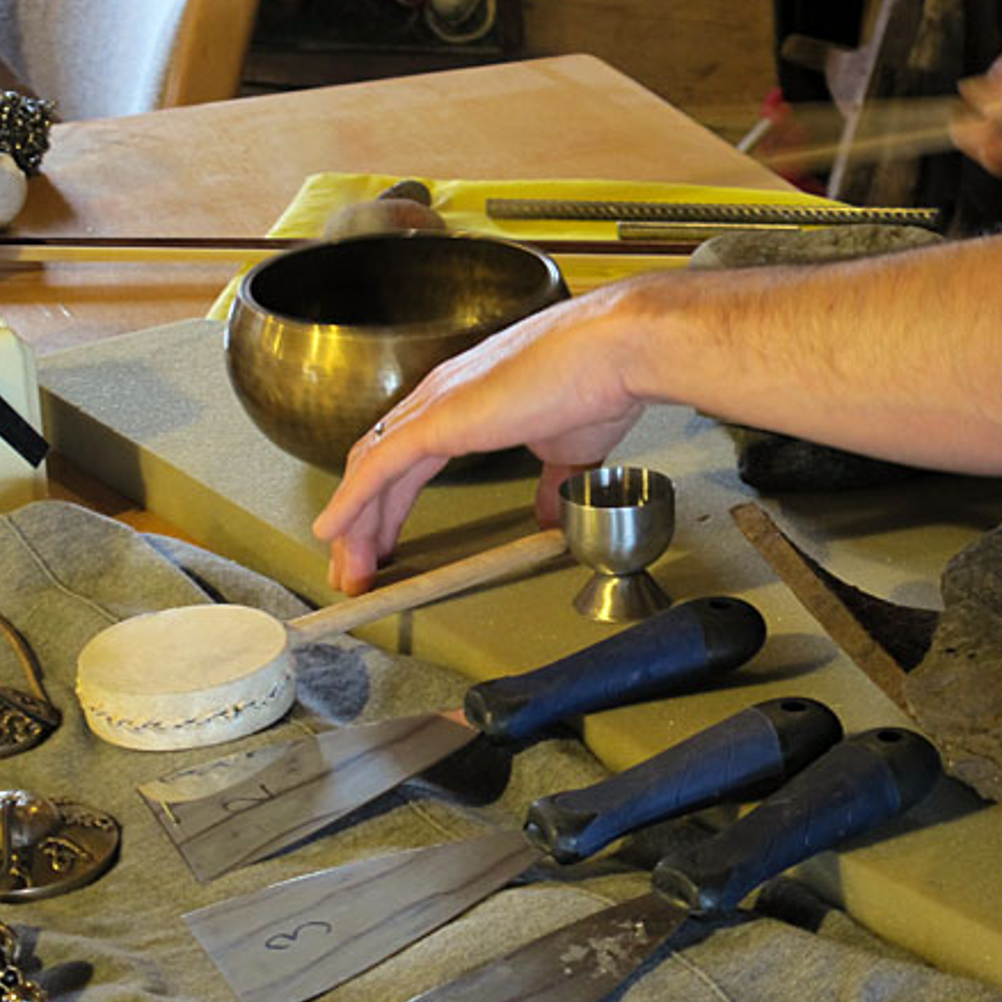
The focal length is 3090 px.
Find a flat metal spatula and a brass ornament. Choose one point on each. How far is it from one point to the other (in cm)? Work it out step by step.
Flat metal spatula: pixel (465, 872), depth ≈ 100.5 cm
Brass ornament: pixel (14, 847), depth ≈ 101.4 cm
Gap across the image ≈ 14.8 cm
Depth gap = 101.4 - 100.5 = 0.9 cm
Straight-line distance = √(gap across the image² + depth gap²) = √(14.8² + 0.9²) = 14.8 cm
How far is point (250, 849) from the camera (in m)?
1.023
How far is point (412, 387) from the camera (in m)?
1.195
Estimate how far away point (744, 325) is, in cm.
108.6
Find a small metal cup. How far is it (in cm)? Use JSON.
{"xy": [618, 538], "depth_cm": 113.4}
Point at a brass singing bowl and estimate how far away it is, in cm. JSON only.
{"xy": [367, 328], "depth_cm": 119.6}
